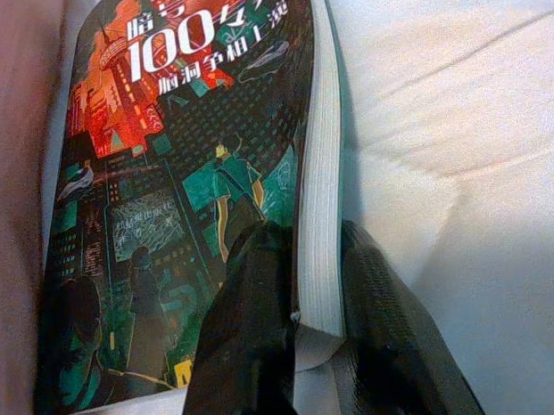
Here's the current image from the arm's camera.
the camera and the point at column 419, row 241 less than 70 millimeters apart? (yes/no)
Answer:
No
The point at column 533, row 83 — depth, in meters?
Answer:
0.095
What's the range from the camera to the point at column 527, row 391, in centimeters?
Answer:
7.6
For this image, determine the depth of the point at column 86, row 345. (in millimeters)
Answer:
114
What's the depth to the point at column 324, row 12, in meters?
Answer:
0.114
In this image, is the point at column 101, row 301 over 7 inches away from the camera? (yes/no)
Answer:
No
